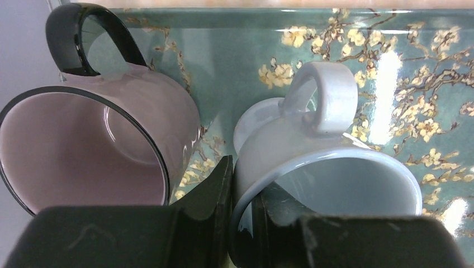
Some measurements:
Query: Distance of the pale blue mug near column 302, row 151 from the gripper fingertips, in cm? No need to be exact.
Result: 6 centimeters.
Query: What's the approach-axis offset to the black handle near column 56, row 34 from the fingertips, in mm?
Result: 18 millimeters.
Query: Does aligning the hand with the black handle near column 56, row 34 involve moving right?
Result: Nope.
